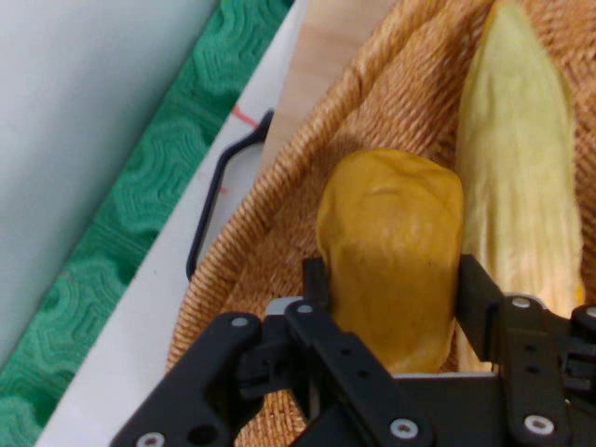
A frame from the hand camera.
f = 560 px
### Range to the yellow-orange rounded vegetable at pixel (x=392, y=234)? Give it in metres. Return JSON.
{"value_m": 0.176}

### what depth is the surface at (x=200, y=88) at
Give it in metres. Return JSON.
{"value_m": 0.526}

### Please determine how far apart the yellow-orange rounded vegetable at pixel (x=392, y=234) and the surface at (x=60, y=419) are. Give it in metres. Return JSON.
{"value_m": 0.267}

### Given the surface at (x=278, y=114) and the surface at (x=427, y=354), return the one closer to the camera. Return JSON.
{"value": "surface at (x=427, y=354)"}

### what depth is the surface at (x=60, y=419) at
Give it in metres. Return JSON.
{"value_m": 0.344}

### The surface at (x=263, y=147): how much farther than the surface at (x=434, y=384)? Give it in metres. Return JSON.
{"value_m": 0.190}

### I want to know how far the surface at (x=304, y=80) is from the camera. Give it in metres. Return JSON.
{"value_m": 0.297}

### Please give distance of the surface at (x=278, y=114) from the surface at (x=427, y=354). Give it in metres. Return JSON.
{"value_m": 0.166}

